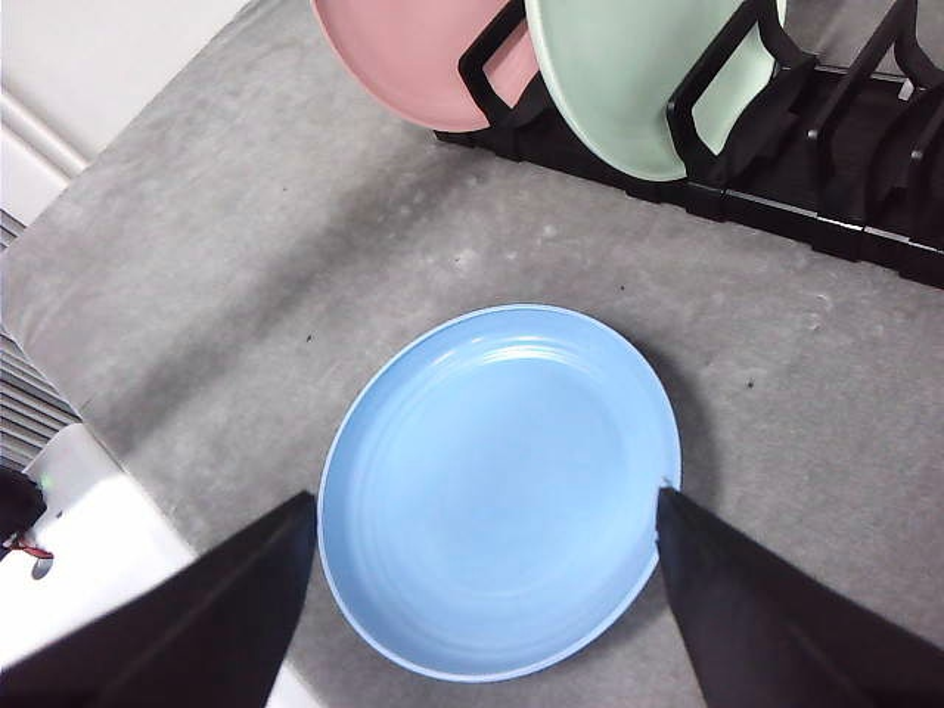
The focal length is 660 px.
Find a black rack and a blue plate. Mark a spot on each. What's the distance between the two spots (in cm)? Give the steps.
Black rack: at (831, 161), depth ≈ 33.0 cm
Blue plate: at (503, 457), depth ≈ 36.2 cm
Gap in the image plane ≈ 22.1 cm
Depth gap = 36.2 - 33.0 = 3.2 cm
Distance = √(gap in the image plane² + depth gap²) = √(22.1² + 3.2²) = 22.3 cm
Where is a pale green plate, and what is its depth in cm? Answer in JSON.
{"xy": [614, 58], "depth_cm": 36.5}
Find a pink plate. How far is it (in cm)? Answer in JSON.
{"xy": [401, 47], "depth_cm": 47.2}
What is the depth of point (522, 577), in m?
0.325
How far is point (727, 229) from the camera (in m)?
0.390
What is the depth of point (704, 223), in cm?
39.9
